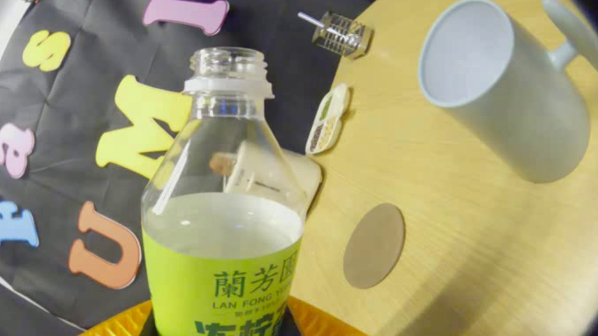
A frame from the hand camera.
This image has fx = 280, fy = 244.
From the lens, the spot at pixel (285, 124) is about 80.5 cm away.
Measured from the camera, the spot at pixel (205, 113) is 9.0 cm away.
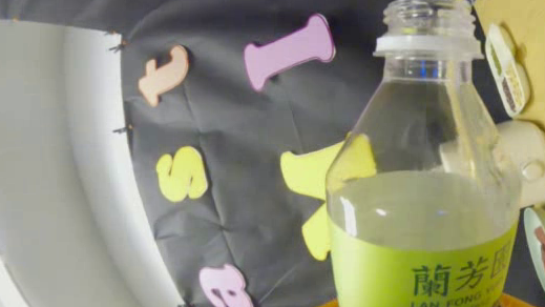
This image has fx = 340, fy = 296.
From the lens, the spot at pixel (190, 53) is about 111.7 cm away.
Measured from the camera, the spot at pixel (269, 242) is 103.9 cm away.
